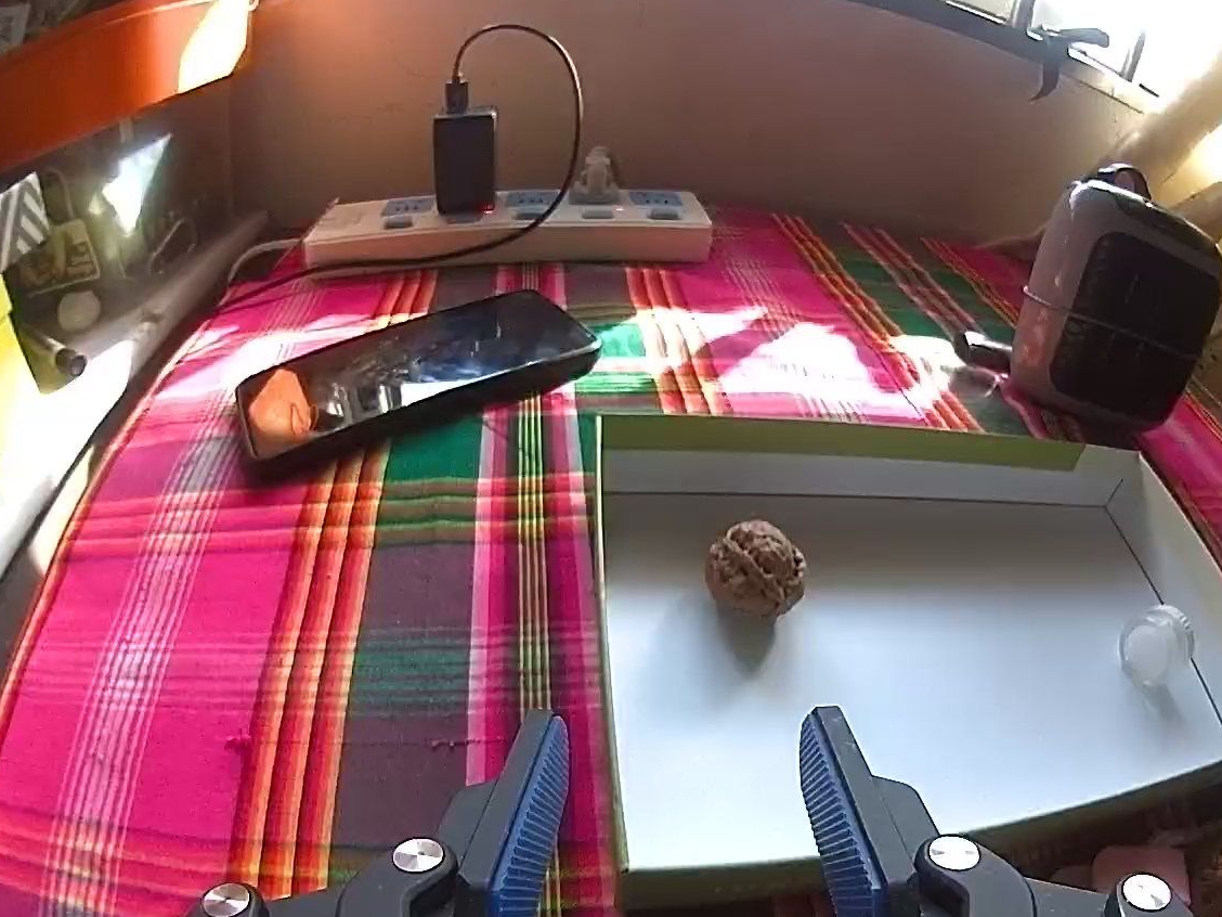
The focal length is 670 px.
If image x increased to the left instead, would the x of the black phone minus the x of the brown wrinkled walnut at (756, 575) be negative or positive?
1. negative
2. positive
2
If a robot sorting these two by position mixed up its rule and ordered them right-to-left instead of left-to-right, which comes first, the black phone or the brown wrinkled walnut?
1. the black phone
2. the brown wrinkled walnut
2
